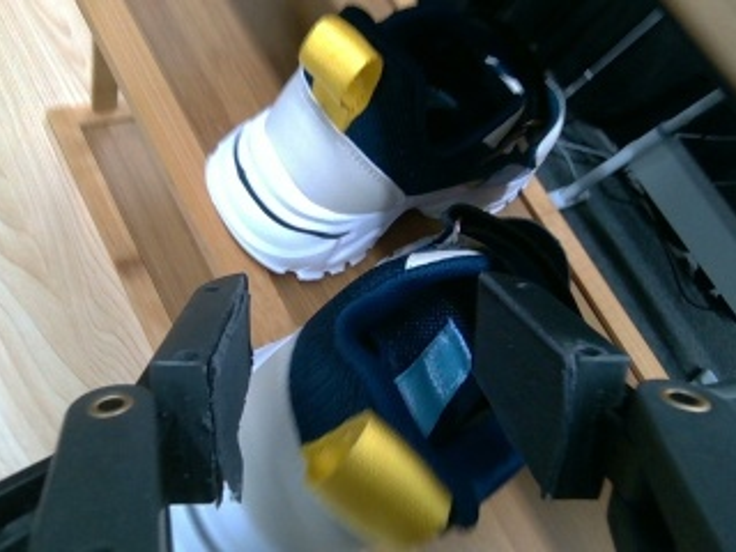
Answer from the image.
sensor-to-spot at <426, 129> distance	194 mm
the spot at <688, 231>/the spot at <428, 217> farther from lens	the spot at <688, 231>
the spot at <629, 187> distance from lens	2109 mm
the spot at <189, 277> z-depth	397 mm
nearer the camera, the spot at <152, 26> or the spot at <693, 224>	the spot at <152, 26>
